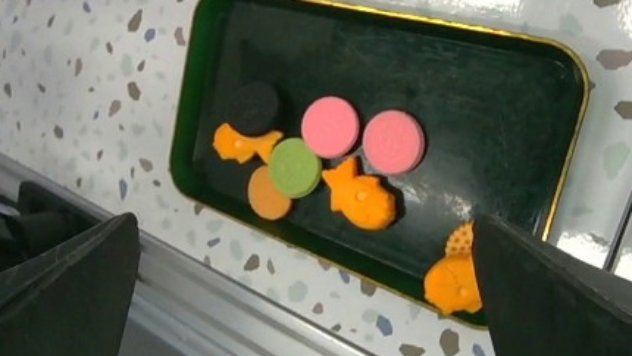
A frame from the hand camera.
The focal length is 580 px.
If the pink cookie located at (394,140) and the green round located at (293,162) were packed into a tray keeping their left-to-right order from the photo, which end would the pink cookie located at (394,140) go in, left or right?
=> right
Suppose the image is mirrored top-to-bottom; is the orange fish located at (359,194) then positioned lower in it than the pink cookie located at (394,140)?
=> no
If the gripper were lined up over the pink cookie located at (394,140) but meant to reach the green round located at (293,162), which way should it shift in the image, left or right?
=> left
